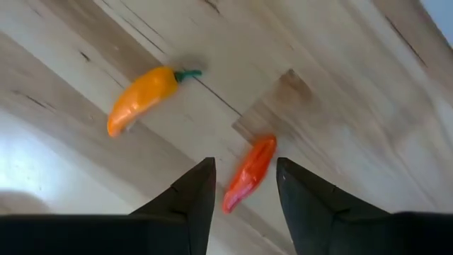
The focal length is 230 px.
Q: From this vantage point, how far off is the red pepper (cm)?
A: The camera is 12.5cm from the red pepper.
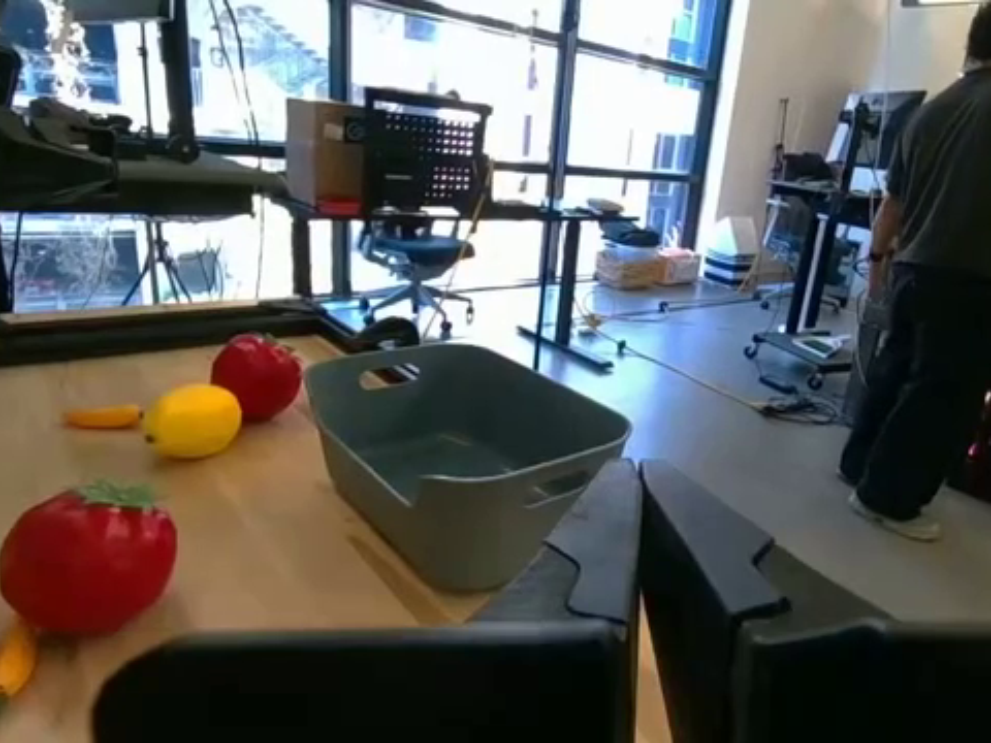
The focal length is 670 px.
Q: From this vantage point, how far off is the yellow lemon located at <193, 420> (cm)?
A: The camera is 45.6cm from the yellow lemon located at <193, 420>.
